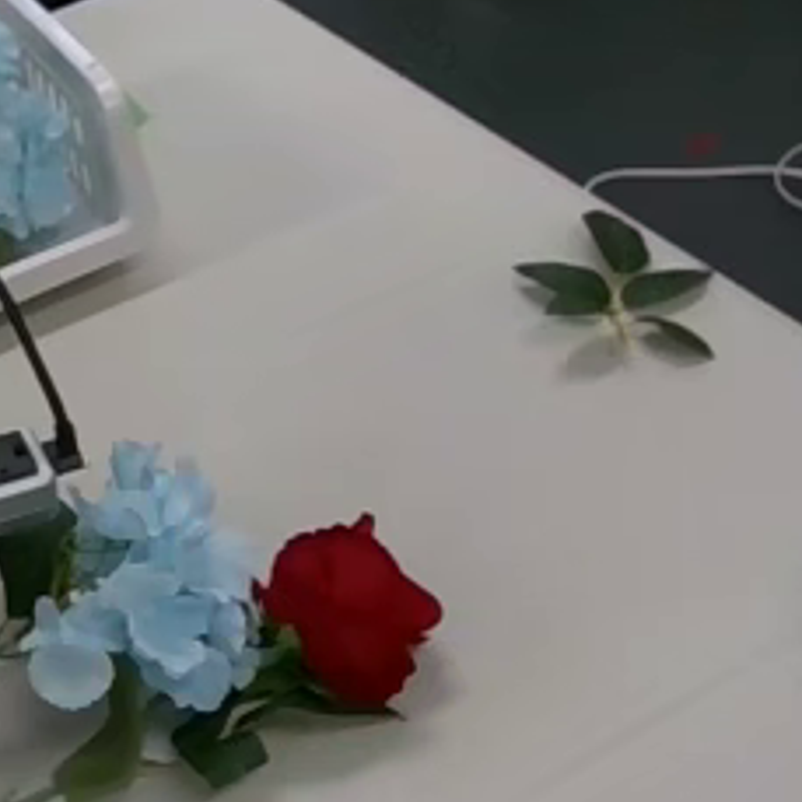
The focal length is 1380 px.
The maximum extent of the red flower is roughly 79 millimeters.
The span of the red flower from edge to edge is 54 millimeters.
